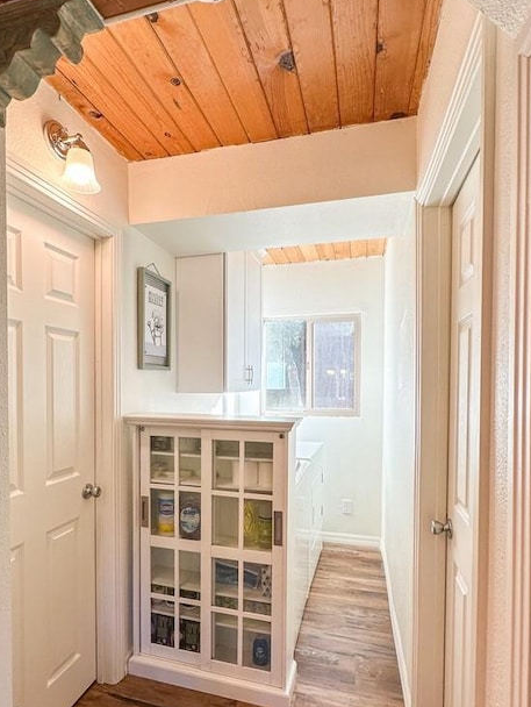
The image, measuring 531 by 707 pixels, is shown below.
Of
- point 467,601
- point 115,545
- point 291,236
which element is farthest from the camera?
point 291,236

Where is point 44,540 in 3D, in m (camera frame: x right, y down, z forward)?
(-0.85, 0.72, 1.45)

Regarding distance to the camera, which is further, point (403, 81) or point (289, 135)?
point (289, 135)

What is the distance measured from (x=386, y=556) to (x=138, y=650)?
1.80 m

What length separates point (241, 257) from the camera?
258 cm

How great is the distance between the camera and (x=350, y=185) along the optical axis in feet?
5.49

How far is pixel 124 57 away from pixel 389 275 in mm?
2213

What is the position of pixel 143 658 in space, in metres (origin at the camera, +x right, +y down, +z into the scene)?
(-0.58, 1.46, 1.76)

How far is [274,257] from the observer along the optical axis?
364cm

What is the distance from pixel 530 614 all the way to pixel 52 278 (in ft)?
5.66

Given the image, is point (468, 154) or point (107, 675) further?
point (107, 675)

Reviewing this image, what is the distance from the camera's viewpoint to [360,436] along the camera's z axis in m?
3.46

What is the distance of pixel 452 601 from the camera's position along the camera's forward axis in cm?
131

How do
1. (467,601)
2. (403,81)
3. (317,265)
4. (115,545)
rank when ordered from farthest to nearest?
(317,265)
(115,545)
(403,81)
(467,601)

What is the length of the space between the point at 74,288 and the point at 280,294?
232 centimetres

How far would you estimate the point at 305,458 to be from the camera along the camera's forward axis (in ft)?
8.59

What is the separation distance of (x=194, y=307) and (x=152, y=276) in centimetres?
32

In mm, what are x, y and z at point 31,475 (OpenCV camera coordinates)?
(-865, 451, 1411)

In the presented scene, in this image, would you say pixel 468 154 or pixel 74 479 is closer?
pixel 468 154

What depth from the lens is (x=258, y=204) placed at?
69.1 inches

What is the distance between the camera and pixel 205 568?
176 cm

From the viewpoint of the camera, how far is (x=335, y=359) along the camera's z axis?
12.0 ft

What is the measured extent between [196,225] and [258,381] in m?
1.51
